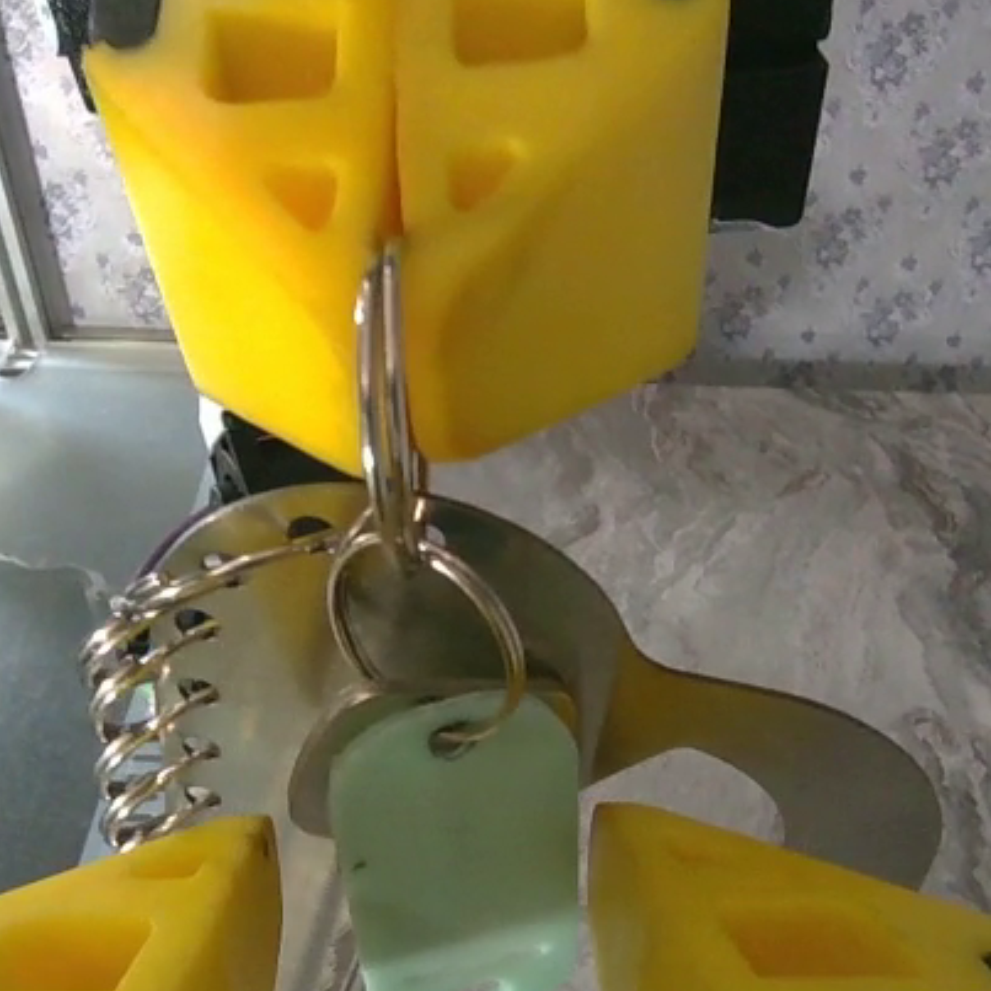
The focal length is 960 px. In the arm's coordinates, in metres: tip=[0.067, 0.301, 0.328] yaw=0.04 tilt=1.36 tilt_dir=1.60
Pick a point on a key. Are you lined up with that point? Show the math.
Key: at (458, 886)
Going straight down, the gripper lands at: (434, 856)
Offset right in the image ~ 0.002 m
Offset up in the image ~ 0.002 m
Image right, in the arm's axes = (cos(yaw), sin(yaw)) = (cos(0.04), sin(0.04)) = (0.999, 0.040)
Image up, in the arm's axes = (-sin(yaw), cos(yaw)) = (-0.040, 0.999)
Move = offset right * image right + offset up * image up = 0.002 * (0.999, 0.040) + 0.002 * (-0.040, 0.999) = (0.002, 0.002) m
New position = tip + move = (0.067, 0.301) + (0.002, 0.002) = (0.069, 0.303) m
Distance to move = sqrt(0.002**2 + 0.002**2) = 0.003 m
Lined up (within 0.02 m)? 0.003 < 0.02, so yes
